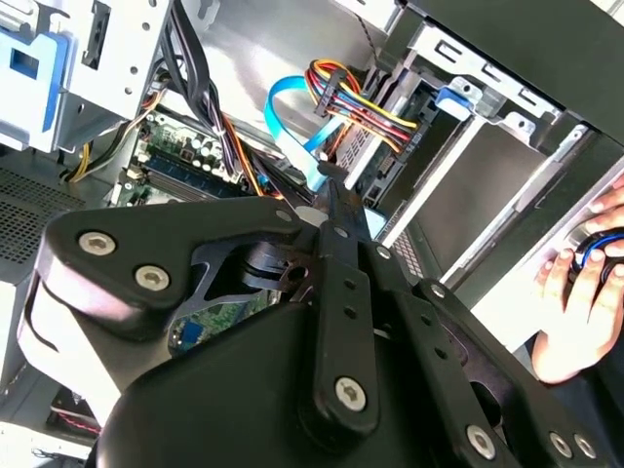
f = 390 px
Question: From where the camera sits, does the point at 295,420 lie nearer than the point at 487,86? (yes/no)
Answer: Yes

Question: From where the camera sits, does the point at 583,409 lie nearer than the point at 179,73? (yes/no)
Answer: No

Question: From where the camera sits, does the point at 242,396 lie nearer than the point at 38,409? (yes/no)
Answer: Yes

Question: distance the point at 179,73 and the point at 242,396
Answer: The point at 179,73 and the point at 242,396 are 22.9 centimeters apart.

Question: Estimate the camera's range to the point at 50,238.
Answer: The point at 50,238 is at a depth of 6.7 centimeters.

